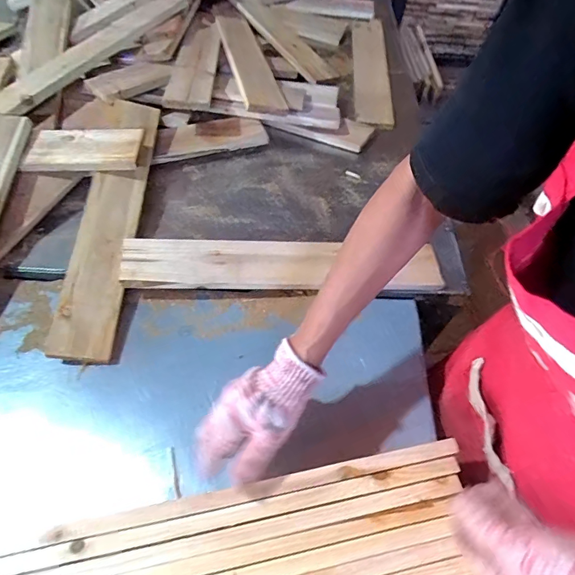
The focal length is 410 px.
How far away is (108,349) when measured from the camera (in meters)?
0.569

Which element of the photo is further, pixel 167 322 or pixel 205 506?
pixel 167 322

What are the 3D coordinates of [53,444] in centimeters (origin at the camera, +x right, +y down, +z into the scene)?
(-29.2, 19.6, 51.1)

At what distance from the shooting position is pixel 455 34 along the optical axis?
184.5 centimetres

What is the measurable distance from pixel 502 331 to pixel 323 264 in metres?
0.265

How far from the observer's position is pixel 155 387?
55.5 cm

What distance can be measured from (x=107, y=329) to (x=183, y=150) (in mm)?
376

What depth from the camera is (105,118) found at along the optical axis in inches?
30.44

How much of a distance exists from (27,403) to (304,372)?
1.248 feet

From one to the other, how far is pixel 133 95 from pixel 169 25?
0.189m

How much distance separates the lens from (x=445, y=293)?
0.650 metres

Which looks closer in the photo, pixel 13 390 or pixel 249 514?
pixel 249 514

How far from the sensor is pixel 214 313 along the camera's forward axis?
620mm

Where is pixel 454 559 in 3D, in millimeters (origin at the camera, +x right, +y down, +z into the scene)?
(161, 263, 394)

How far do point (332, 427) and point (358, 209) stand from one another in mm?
391

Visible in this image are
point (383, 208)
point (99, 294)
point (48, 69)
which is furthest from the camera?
point (48, 69)

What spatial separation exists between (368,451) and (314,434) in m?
0.072

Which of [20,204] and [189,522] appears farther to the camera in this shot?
[20,204]

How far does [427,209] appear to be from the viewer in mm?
391

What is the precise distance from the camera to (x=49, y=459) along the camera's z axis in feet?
1.649

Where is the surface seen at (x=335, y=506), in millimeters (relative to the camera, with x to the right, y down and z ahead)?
(48, 224, 417)

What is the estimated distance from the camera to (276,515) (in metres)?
0.410

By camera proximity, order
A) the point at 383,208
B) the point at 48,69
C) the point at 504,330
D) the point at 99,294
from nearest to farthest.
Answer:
the point at 383,208
the point at 504,330
the point at 99,294
the point at 48,69
